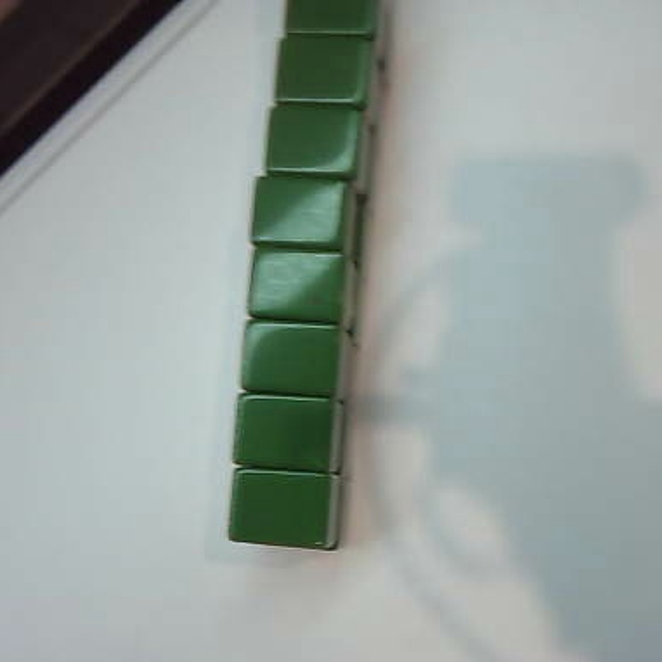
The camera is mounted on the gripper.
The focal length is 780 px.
(1) What does the tile at (283, 432) measure across (mm)?
Solution: It measures about 31 mm.
(2) From the image, estimate how long the tile at (283, 432) really is. Use mm.
Solution: It's about 46 mm long.
(3) Range to the tile at (283, 432) (mm)?
Solution: 344 mm from the camera.
